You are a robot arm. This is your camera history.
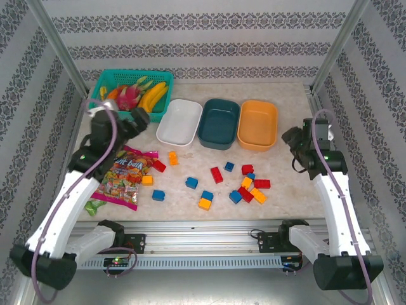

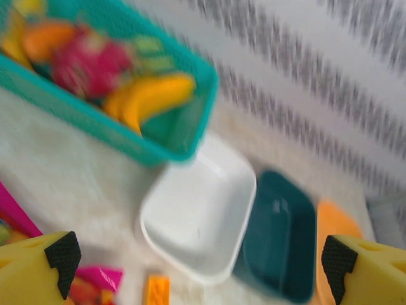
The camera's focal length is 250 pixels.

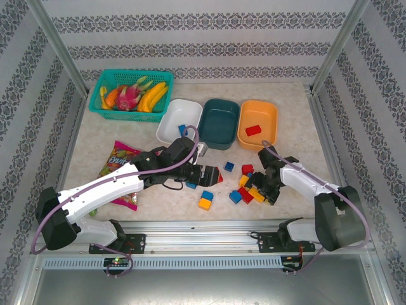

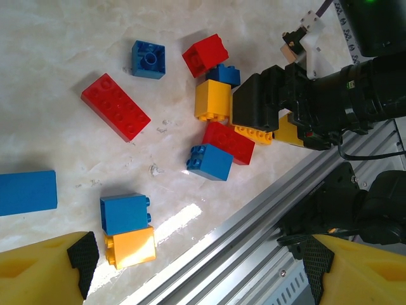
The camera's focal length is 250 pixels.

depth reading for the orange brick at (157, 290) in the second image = 34.1 centimetres
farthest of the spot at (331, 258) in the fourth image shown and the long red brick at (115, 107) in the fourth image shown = the long red brick at (115, 107) in the fourth image shown
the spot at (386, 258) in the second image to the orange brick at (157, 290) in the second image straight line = 33.1 centimetres
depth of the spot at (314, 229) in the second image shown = 51.1 centimetres
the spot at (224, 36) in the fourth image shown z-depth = 34.0 centimetres
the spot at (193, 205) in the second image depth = 45.9 centimetres
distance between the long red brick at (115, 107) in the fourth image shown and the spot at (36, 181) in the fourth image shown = 9.6 centimetres
